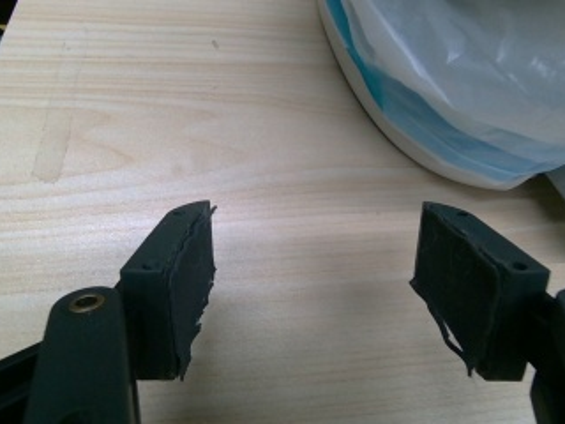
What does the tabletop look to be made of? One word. wood
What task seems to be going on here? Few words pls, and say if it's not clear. not clear, maybe something with the plastic-lined container
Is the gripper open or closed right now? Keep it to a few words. open, nothing between the fingers
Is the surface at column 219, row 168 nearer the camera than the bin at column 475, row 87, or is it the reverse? the bin at column 475, row 87
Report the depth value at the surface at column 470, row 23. 9.5cm
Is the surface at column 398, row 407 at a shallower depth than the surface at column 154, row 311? no
